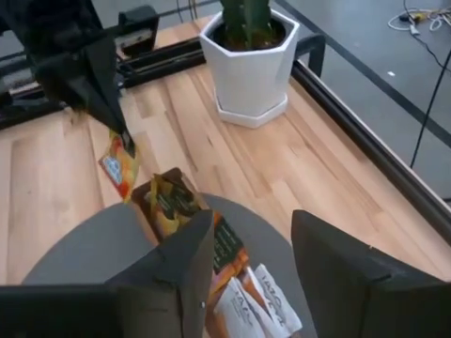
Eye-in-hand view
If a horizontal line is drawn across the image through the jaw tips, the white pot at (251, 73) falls above it.
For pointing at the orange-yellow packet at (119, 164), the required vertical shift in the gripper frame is down.
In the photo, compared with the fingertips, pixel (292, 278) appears lower.
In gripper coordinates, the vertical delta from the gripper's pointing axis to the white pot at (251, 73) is 33mm up.
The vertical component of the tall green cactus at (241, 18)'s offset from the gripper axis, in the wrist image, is 104mm up.
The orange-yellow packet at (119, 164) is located 214mm from the end effector's fingertips.
